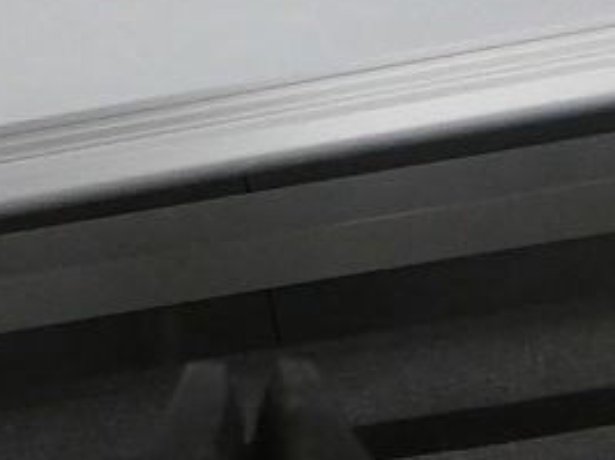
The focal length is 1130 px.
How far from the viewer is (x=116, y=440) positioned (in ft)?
1.156

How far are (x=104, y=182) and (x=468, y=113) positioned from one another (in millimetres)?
82

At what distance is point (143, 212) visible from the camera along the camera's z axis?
0.279 m

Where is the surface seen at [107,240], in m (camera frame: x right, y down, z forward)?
(-0.050, 0.003, 0.285)

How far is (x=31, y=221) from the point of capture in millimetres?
266

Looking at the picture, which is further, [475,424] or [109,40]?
[475,424]

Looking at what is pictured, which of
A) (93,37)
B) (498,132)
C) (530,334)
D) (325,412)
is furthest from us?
(530,334)

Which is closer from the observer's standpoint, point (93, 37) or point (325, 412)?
point (325, 412)

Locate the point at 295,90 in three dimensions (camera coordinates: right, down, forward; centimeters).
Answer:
(-0.3, -3.1, 25.0)

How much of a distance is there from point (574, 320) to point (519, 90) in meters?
0.112

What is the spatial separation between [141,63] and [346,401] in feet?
0.478

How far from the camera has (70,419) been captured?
0.342 metres

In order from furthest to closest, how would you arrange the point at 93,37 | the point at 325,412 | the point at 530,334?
the point at 530,334 → the point at 93,37 → the point at 325,412

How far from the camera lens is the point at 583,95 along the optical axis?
25.0 centimetres

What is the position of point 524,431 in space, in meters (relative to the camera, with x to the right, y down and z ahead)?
(0.067, 0.062, 0.364)

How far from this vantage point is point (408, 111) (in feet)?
0.819

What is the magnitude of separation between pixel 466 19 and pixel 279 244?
7.7cm

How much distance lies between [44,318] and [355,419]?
0.348ft

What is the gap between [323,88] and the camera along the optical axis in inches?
9.83

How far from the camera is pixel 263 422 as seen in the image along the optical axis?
101 millimetres

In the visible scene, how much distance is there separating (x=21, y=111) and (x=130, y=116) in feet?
0.080

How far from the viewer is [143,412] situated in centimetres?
34.3
